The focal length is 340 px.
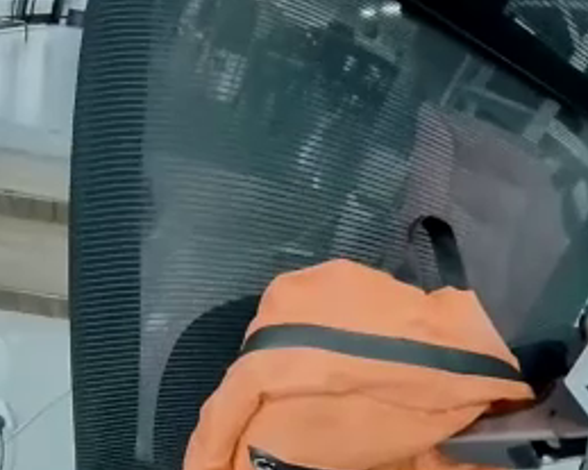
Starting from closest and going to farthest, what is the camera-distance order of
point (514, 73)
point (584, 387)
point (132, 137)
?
point (584, 387) < point (132, 137) < point (514, 73)

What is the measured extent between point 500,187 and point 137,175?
284mm

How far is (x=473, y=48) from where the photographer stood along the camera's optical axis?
0.812ft

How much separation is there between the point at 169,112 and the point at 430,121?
0.184m

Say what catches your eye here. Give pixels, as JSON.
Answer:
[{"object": "bag", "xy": [328, 393]}]

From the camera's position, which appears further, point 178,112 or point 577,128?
point 577,128

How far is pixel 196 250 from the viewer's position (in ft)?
0.762

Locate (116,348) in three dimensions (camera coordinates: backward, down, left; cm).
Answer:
(-21.9, 6.9, 12.0)

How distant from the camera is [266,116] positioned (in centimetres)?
23.7

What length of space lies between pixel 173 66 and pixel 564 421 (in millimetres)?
304

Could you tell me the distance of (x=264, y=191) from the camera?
0.240 m

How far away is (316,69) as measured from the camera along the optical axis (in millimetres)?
237

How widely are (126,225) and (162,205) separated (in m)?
0.025

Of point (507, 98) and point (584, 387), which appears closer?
point (584, 387)

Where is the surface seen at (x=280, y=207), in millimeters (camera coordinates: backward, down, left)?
(-244, -19, 9)

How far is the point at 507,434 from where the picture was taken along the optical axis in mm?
145

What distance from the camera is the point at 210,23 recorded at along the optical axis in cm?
22.1

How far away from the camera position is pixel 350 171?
0.251 meters
